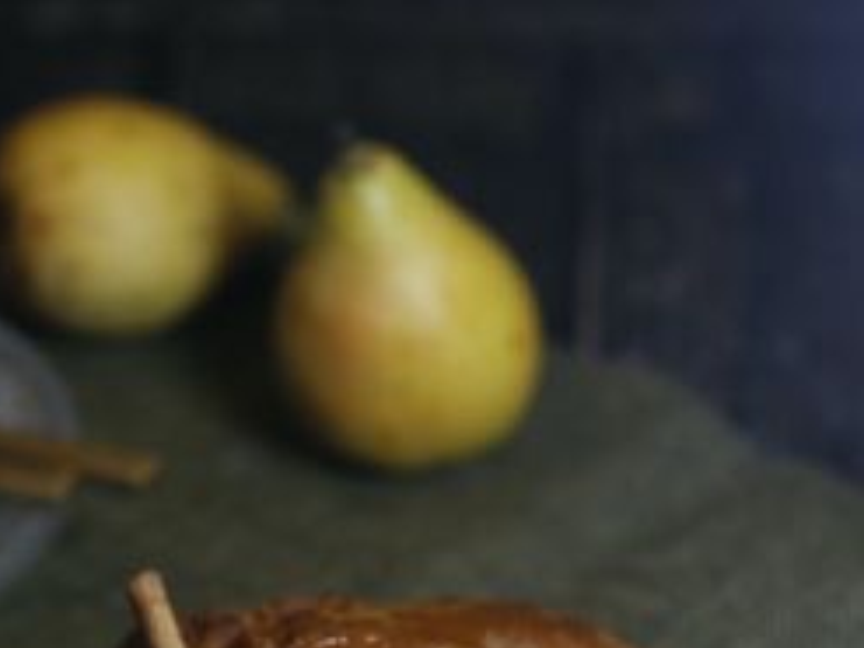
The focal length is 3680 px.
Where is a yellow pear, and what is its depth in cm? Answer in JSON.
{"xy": [404, 320], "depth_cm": 113.8}
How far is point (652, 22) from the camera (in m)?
1.446
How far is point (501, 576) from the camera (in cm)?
113.6
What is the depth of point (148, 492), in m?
1.180
